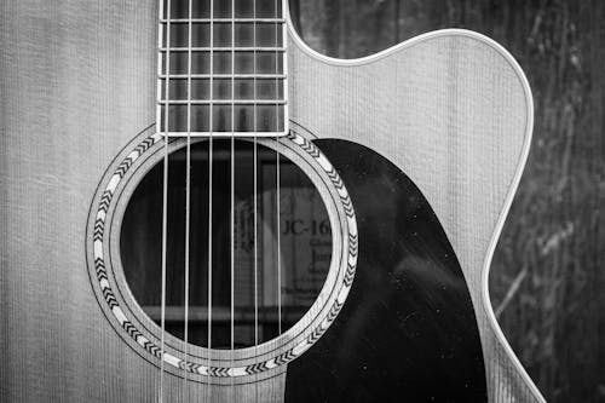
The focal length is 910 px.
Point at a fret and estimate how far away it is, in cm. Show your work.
Pixel: (225, 50)
Opposite edges: (160, 50), (284, 49)
Size in the image = sqrt((284 - 160)^2 + (50 - 49)^2) = 124 px
Physical size: about 5.8 cm
Distance from the camera = focal length * physical size / size in the image = 910 * 5.8 / 124 = 42.6 cm
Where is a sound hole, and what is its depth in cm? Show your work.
Pixel: (246, 241)
Opposite edges: (120, 243), (330, 246)
Size in the image = sqrt((330 - 120)^2 + (246 - 243)^2) = 210 px
Physical size: about 9.8 cm
Distance from the camera = focal length * physical size / size in the image = 910 * 9.8 / 210 = 42.5 cm
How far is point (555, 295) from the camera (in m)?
0.432
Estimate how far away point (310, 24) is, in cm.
42.8
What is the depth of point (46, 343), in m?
0.421
